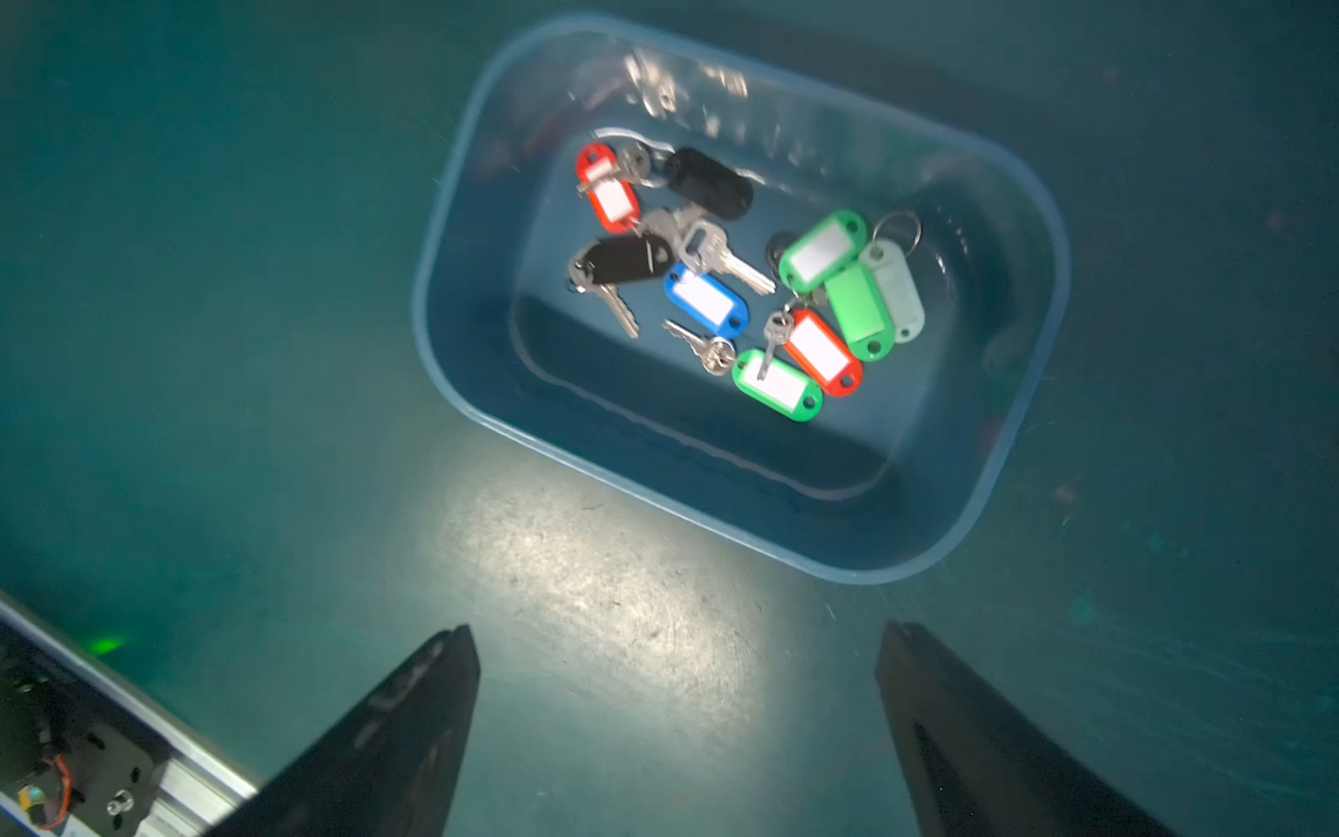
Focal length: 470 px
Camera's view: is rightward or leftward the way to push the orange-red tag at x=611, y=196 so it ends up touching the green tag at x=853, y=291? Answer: Rightward
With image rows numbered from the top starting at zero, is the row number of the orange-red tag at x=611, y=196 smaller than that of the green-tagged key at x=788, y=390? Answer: Yes
